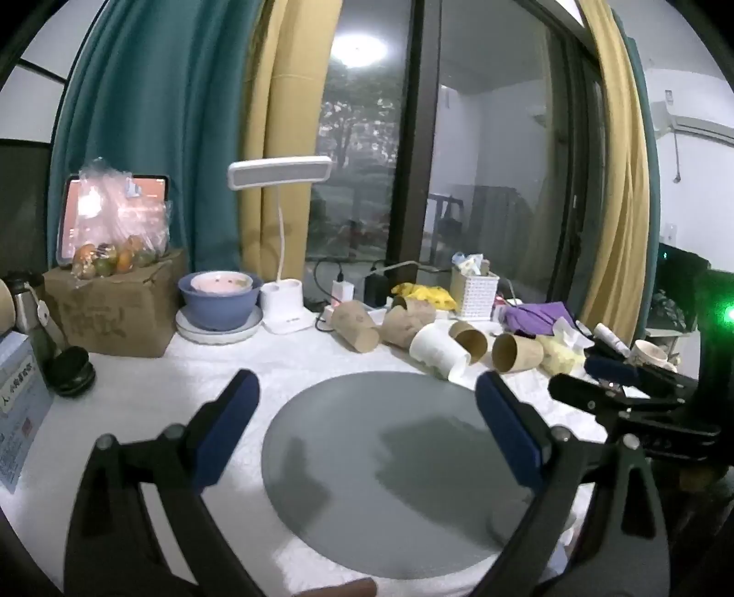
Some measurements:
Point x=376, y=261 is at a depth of 78.5 centimetres.
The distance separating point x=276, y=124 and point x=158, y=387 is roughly 47.8 centimetres.
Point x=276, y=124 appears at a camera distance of 43.0 centimetres.
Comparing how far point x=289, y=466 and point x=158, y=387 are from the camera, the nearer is point x=289, y=466.
